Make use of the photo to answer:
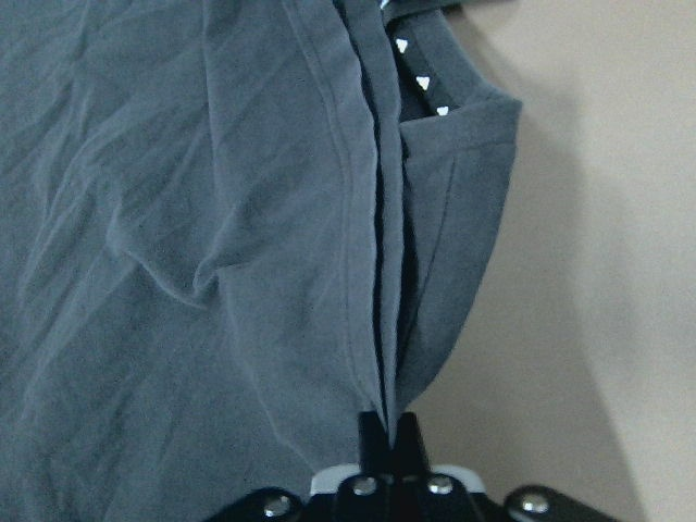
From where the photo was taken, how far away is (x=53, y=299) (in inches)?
10.50

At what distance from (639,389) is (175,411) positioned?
18.7 centimetres

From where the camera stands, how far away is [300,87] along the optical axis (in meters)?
0.225

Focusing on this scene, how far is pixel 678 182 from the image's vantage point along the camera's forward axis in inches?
7.02

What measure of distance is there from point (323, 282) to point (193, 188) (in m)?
0.086

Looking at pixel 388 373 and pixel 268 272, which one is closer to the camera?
pixel 388 373

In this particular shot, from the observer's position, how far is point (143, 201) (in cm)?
24.5

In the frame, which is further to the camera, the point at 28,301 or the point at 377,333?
the point at 28,301

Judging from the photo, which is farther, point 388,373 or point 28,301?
point 28,301

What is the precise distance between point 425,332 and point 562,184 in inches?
3.15

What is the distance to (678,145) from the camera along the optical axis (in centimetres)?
18.0

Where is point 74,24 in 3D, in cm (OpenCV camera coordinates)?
(-16.5, -14.1, 30.0)

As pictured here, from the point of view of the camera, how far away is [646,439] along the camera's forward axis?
0.168 meters

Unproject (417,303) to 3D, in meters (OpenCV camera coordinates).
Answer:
(0.024, 0.016, 0.179)

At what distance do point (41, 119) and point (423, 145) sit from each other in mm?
236

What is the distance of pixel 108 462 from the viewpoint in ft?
0.756

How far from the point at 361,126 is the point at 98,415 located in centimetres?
18.1

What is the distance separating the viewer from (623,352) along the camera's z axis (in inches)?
6.92

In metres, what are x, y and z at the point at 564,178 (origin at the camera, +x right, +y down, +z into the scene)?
(0.084, -0.031, 0.195)

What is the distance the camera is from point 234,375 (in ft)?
0.724

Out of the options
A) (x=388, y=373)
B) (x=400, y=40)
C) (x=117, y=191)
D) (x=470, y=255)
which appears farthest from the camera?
(x=117, y=191)

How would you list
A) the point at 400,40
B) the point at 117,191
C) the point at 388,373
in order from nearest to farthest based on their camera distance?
1. the point at 388,373
2. the point at 400,40
3. the point at 117,191

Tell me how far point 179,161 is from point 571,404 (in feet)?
0.660
